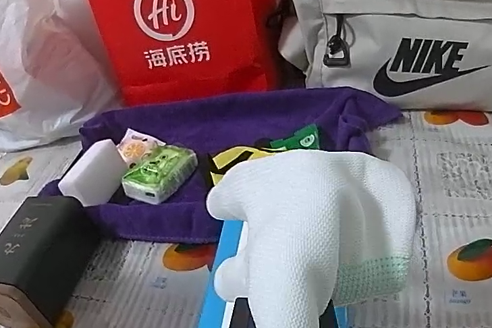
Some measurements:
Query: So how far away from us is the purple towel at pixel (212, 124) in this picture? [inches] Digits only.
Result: 20.7
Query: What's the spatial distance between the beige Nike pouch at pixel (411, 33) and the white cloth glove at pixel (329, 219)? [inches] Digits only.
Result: 15.9
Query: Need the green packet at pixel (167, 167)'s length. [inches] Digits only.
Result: 3.2
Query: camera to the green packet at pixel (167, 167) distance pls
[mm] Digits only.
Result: 427
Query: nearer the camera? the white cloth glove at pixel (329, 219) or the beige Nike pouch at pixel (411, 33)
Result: white cloth glove
